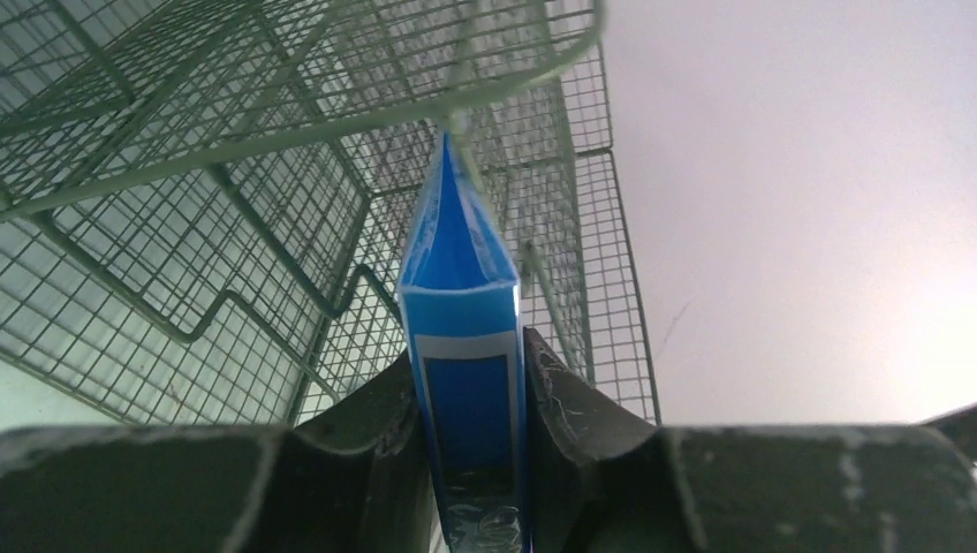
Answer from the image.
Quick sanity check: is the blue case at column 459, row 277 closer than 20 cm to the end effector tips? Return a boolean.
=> True
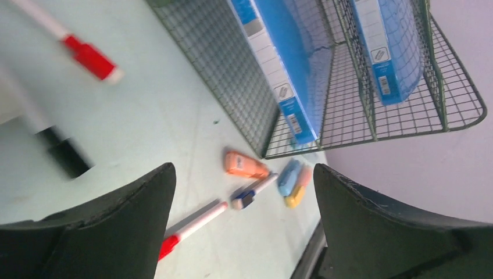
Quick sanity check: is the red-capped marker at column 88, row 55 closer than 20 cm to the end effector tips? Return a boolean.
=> True
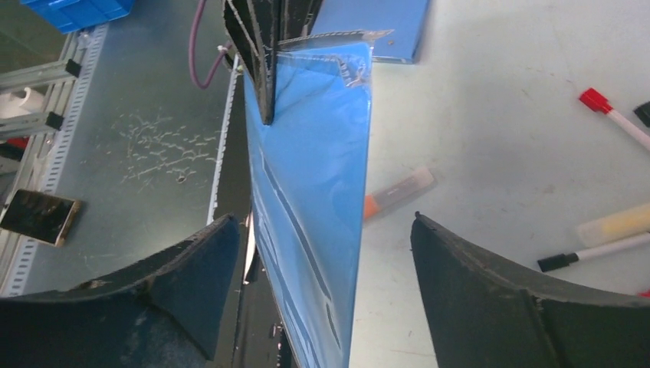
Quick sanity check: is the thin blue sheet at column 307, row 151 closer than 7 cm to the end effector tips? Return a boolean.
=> True
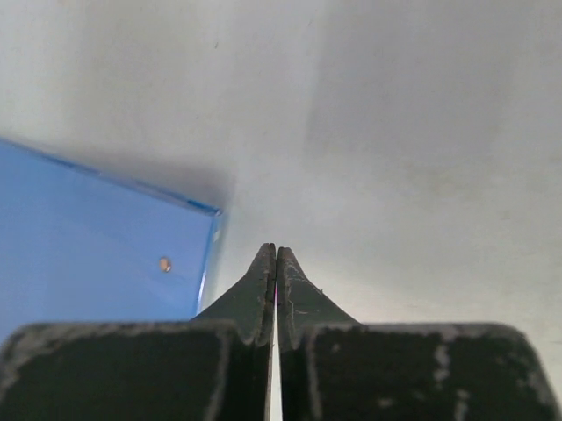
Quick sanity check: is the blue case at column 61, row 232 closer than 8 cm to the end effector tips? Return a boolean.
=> False
